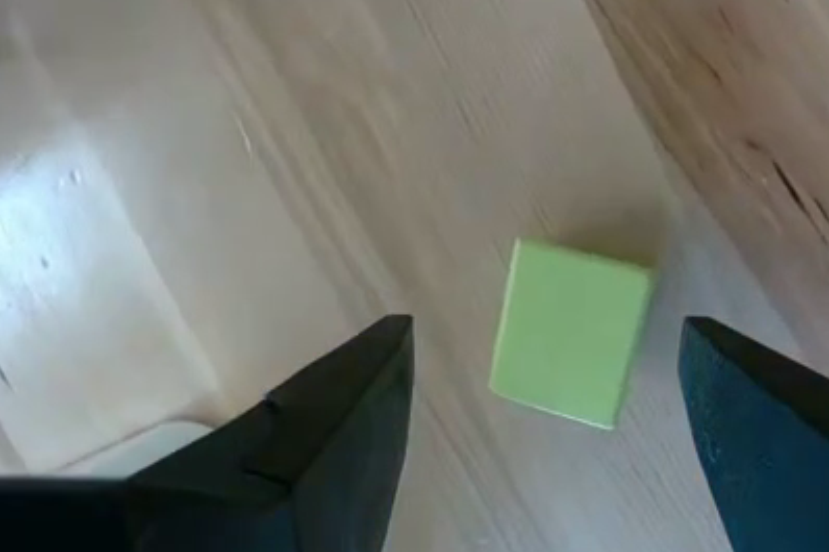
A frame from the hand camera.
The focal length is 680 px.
I need to know whether the light green block is less than 0.07 m from the hand's fingertips.

yes

